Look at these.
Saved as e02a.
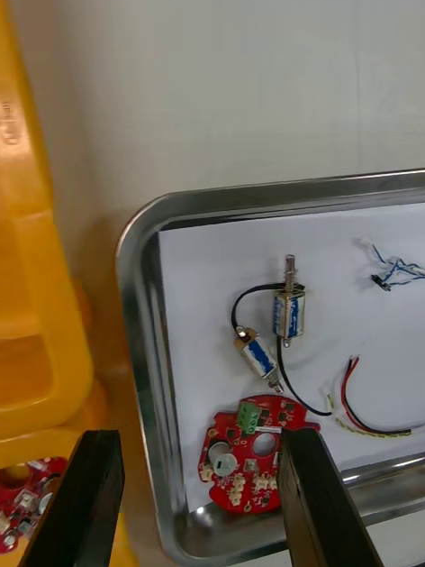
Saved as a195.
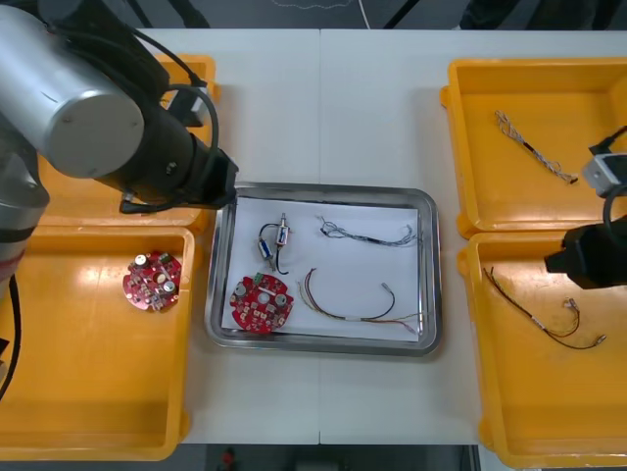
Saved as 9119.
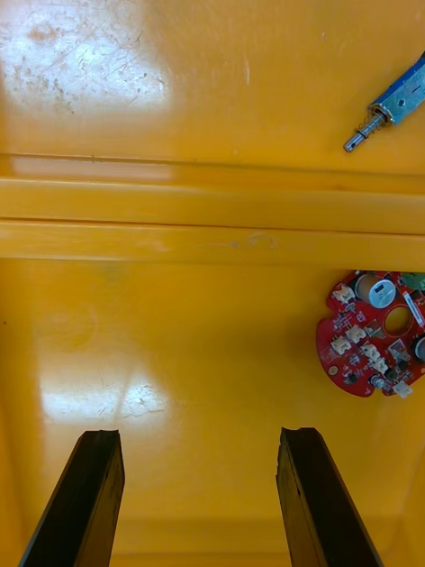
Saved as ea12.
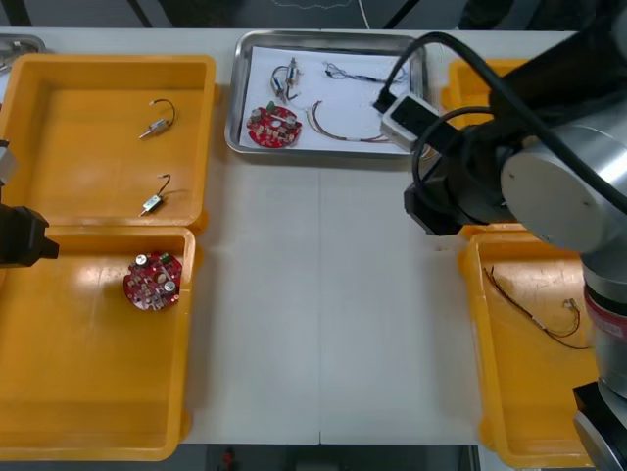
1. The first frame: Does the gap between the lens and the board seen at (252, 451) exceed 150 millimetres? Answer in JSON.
{"answer": true}
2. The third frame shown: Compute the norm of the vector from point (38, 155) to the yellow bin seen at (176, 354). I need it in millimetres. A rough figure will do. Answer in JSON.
{"answer_mm": 139}
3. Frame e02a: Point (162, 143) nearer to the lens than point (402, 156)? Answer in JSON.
{"answer": true}
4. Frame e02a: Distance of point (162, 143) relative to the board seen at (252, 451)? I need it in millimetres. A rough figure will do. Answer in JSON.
{"answer_mm": 216}
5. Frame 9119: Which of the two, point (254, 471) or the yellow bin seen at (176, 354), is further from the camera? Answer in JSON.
{"answer": "point (254, 471)"}
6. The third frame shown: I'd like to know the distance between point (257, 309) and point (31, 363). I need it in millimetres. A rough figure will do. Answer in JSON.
{"answer_mm": 148}
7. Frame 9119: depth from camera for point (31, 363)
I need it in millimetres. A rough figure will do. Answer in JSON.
{"answer_mm": 224}
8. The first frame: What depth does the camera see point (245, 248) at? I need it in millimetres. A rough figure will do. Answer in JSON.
{"answer_mm": 223}
